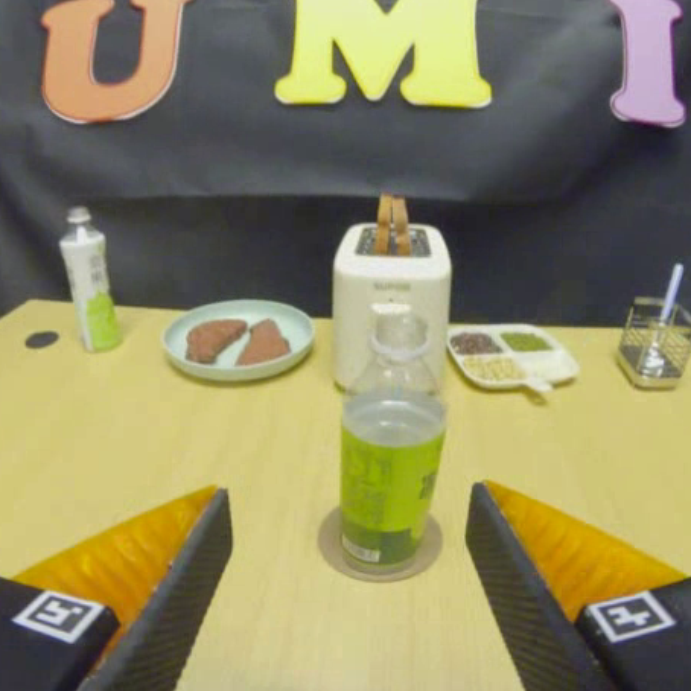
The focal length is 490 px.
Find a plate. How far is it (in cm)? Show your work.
Position in the image: (238, 309)
Edge pixels: (163, 340), (311, 340)
Apparent span = 311 − 163 = 148 px
Physical span ≈ 19.1 cm
Distance = focal length × physical span ÷ apparent span = 490 × 19.1 ÷ 148 = 63.2 cm
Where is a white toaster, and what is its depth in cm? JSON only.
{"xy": [379, 279], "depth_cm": 45.1}
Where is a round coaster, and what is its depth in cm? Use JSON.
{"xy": [338, 560], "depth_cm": 30.9}
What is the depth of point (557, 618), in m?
0.072
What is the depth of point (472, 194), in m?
0.728
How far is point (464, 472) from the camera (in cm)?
40.5
